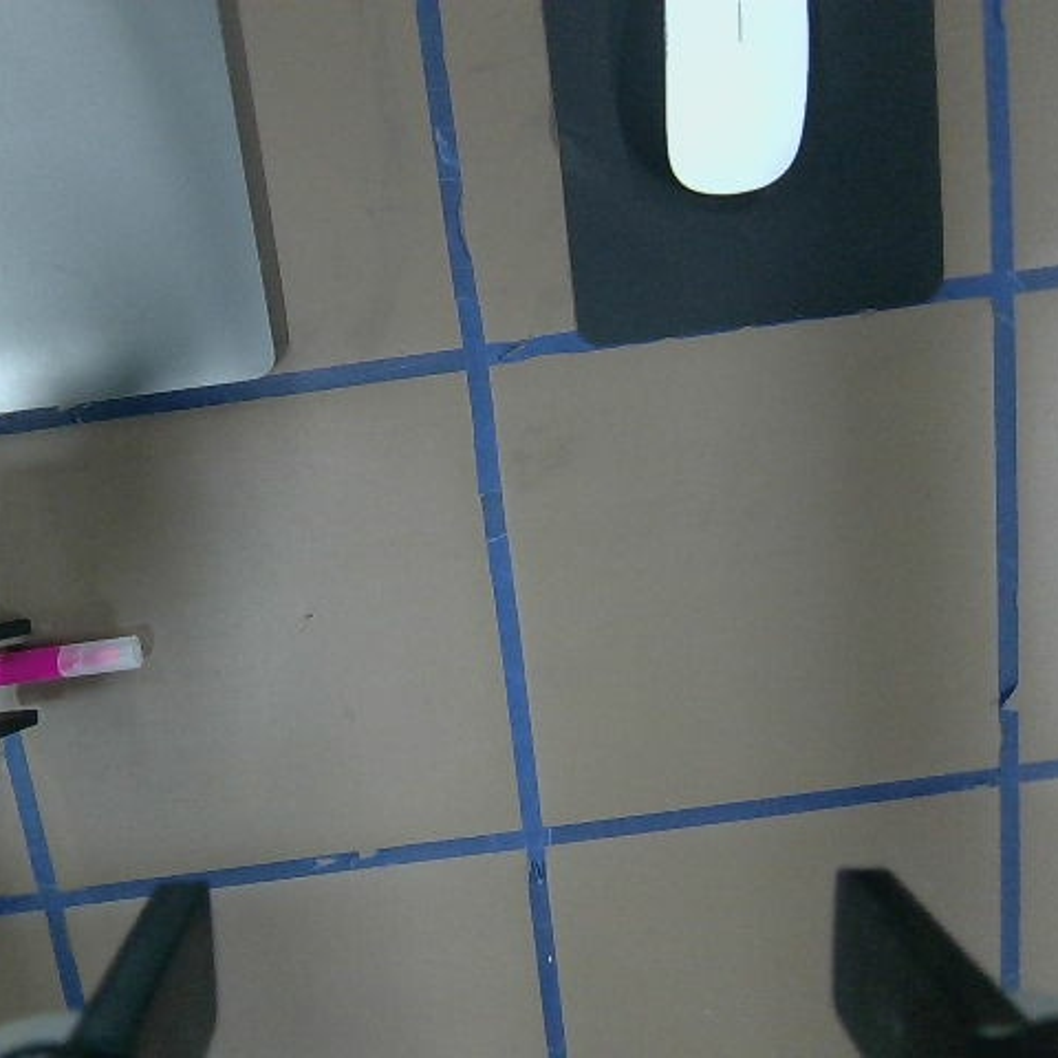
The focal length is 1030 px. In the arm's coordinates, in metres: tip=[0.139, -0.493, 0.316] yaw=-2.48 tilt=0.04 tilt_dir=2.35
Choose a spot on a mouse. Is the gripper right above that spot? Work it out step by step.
Mouse: at (737, 54)
Spot straight below the gripper: (465, 550)
Offset right in the image ≈ 0.112 m
Offset up in the image ≈ 0.204 m
Image right, in the arm's axes = (cos(yaw), sin(yaw)) = (cos(-2.48), sin(-2.48)) = (-0.789, -0.614)
Image up, in the arm's axes = (-sin(yaw), cos(yaw)) = (0.614, -0.789)
Move = offset right × image right + offset up × image up = 0.112 × (-0.789, -0.614) + 0.204 × (0.614, -0.789) = (0.037, -0.230) m
Goal = tip + move = (0.139, -0.493) + (0.037, -0.230) = (0.176, -0.723) m
Length of the move = √(0.037² + (-0.230)²) = 0.233 m
Lined up (within 0.02 m)? 0.233 ≥ 0.02, so no
